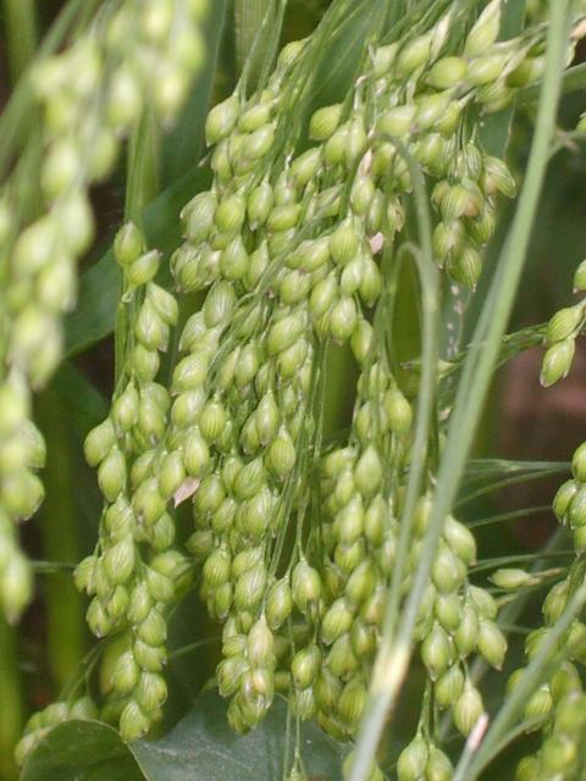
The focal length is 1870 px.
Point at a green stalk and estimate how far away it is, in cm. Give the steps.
Location: (60, 542)
Opposite edges: (55, 391), (62, 686)
Apparent span = √((62 - 55)² + (686 - 391)²) = 295 px
True span ≈ 3.8 cm
Distance = focal length · true span / apparent span = 1870 · 3.8 / 295 = 24.1 cm
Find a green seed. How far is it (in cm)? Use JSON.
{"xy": [468, 709], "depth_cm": 17.7}
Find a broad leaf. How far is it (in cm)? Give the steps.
Location: (184, 751)
Opposite edges: (31, 755), (341, 746)
Apparent span = √((341 - 31)² + (755 - 746)²) = 310 px
True span ≈ 3.6 cm
Distance = focal length · true span / apparent span = 1870 · 3.6 / 310 = 21.7 cm
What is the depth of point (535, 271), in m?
0.288
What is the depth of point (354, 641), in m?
0.177
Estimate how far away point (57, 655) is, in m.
0.247
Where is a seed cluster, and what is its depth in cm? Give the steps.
Location: (134, 505)
Opposite edges: (131, 736), (138, 231)
Apparent span = √((138 - 131)² + (736 - 231)²) = 505 px
True span ≈ 5.0 cm
Distance = focal length · true span / apparent span = 1870 · 5.0 / 505 = 18.5 cm
